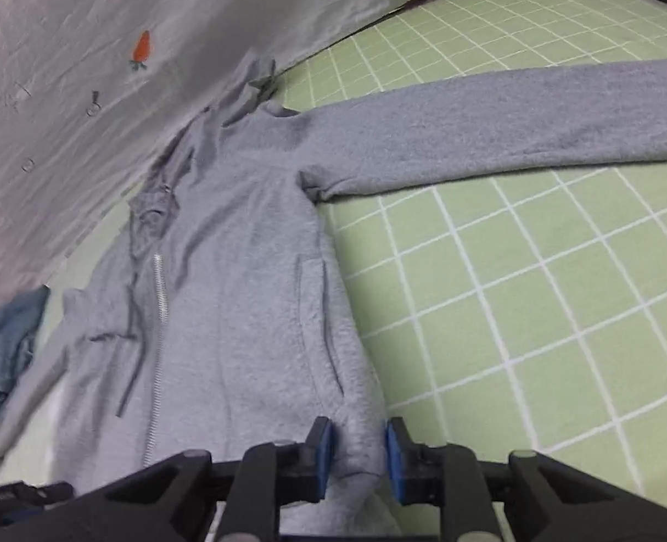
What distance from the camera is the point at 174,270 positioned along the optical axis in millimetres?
364

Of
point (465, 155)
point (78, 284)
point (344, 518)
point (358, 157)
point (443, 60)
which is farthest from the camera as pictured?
point (78, 284)

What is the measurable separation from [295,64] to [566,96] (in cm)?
44.4

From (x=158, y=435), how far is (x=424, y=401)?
20.1 centimetres

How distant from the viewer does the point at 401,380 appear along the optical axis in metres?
0.210

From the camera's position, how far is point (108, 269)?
469 millimetres

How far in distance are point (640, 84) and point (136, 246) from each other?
20.91 inches

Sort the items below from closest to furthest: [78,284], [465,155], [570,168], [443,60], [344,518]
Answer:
1. [344,518]
2. [570,168]
3. [465,155]
4. [443,60]
5. [78,284]

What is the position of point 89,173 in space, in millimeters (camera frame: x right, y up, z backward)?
(-464, 198, -670)

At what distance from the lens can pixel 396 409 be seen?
202 mm

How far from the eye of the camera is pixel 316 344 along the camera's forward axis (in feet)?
0.558

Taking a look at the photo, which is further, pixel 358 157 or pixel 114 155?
pixel 114 155

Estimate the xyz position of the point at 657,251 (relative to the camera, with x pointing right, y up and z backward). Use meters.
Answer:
(0.171, 0.017, -0.169)

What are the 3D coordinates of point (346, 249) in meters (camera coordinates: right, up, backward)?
(0.009, 0.015, -0.290)

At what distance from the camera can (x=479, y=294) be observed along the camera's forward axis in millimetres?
215

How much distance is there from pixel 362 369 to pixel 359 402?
0.050ft

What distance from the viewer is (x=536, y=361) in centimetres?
17.7

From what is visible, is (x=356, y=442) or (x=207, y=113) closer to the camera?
(x=356, y=442)

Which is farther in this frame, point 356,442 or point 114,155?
point 114,155

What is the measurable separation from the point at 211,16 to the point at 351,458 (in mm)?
628

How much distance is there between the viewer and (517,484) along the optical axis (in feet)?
0.232

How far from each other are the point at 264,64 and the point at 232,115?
147 mm

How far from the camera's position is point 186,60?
566 millimetres
